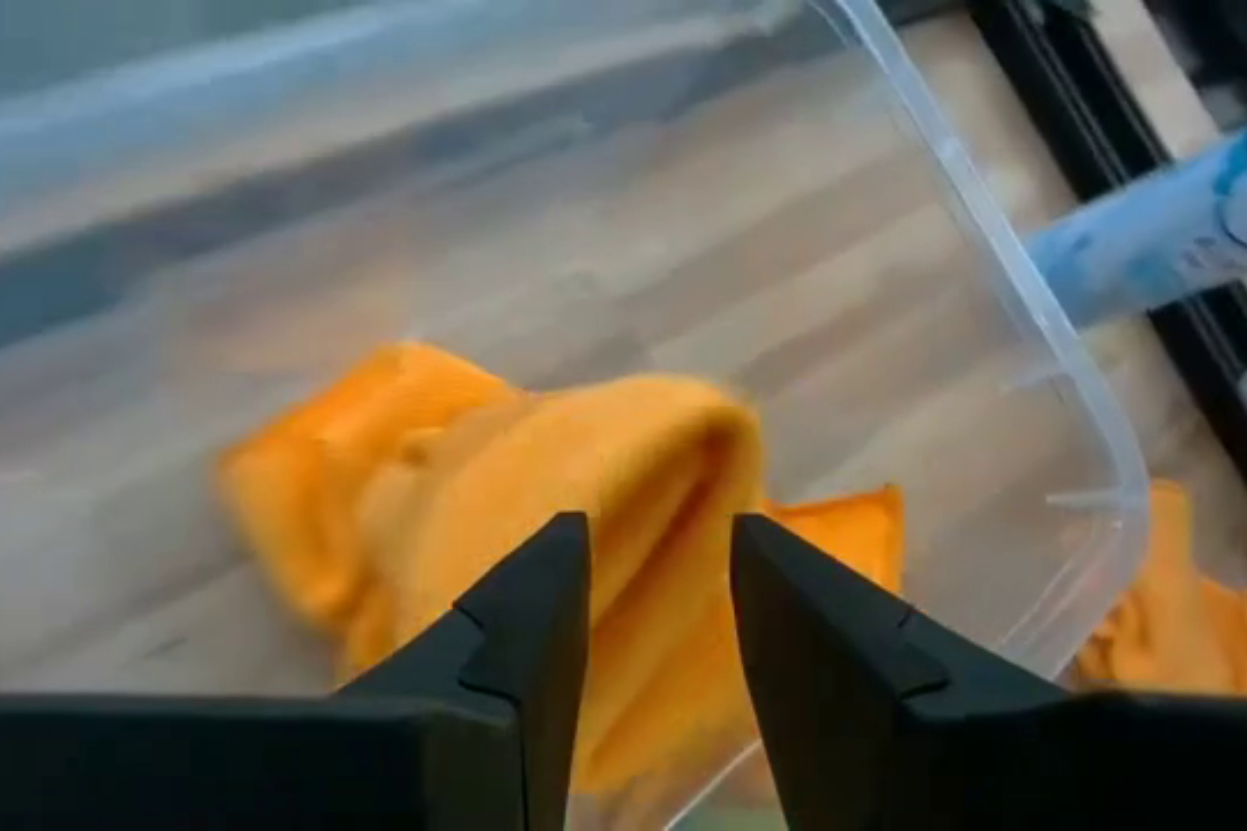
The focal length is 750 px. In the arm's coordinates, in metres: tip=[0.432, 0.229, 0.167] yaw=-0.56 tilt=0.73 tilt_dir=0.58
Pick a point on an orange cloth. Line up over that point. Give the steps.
Orange cloth: at (1192, 635)
Spot straight below the gripper: (463, 612)
Offset right in the picture ≈ 0.336 m
Offset up in the picture ≈ -0.007 m
Picture right, in the arm's axes = (cos(yaw), sin(yaw)) = (cos(-0.56), sin(-0.56)) = (0.847, -0.531)
Picture up, in the arm's axes = (-sin(yaw), cos(yaw)) = (0.531, 0.847)
Move = offset right * picture right + offset up * picture up = 0.336 * (0.847, -0.531) + (-0.007) * (0.531, 0.847) = (0.281, -0.184) m
Target = tip + move = (0.432, 0.229) + (0.281, -0.184) = (0.713, 0.045) m
Length of the move = sqrt(0.281^2 + (-0.184)^2) = 0.336 m
Already lined up (within 0.02 m)? 0.336 >= 0.02, so no
